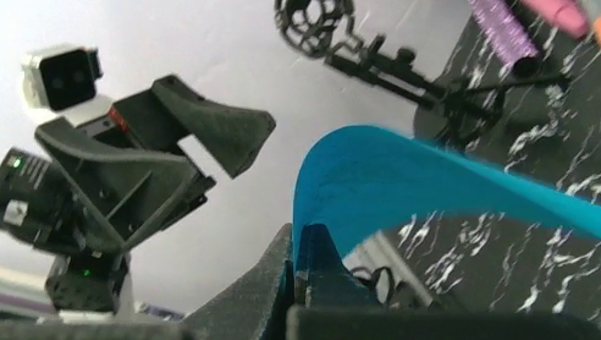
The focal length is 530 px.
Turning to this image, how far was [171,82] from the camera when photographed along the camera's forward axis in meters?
0.43

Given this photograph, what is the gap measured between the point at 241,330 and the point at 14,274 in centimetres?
83.1

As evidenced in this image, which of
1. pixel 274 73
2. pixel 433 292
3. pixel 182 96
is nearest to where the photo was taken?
pixel 182 96

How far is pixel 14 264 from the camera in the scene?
2.658 ft

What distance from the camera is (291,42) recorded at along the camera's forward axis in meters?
0.62

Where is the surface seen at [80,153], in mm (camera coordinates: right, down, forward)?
(-139, -10, 343)

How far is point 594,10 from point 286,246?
53.9 cm

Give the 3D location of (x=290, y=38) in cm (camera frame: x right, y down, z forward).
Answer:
(-1.1, -15.3, 61.9)

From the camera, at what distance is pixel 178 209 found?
14.22 inches

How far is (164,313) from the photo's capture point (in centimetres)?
89.6

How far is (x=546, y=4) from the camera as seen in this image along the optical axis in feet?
1.90

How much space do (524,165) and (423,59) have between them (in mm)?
310

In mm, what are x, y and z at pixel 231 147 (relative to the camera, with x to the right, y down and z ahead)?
(-51, -17, 403)

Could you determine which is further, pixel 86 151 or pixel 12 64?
pixel 12 64

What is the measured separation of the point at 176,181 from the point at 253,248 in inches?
22.61

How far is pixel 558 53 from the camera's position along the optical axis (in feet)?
1.89

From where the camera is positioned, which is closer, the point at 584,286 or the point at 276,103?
the point at 584,286

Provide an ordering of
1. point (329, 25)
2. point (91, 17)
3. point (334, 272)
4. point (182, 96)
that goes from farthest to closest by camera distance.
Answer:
point (91, 17)
point (329, 25)
point (182, 96)
point (334, 272)

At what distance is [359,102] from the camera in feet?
2.72

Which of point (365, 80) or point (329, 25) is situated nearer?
point (329, 25)

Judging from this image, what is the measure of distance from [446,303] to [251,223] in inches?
14.40

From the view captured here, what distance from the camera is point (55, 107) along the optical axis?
0.39m

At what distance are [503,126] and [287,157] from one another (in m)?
0.34
